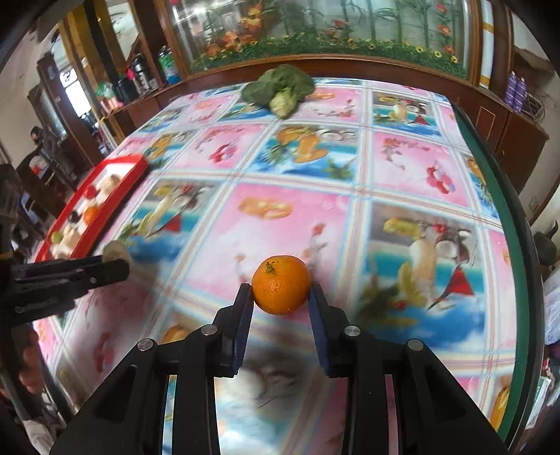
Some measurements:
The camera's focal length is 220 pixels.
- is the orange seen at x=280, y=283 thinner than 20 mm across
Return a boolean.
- false
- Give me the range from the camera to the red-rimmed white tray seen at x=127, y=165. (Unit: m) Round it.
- 0.32 m.
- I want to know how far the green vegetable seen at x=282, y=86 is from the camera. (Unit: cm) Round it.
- That's 30 cm.
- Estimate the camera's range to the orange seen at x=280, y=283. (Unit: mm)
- The orange seen at x=280, y=283 sits about 108 mm away.
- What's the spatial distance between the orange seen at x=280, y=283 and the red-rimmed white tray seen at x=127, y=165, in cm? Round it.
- It comes to 39 cm.
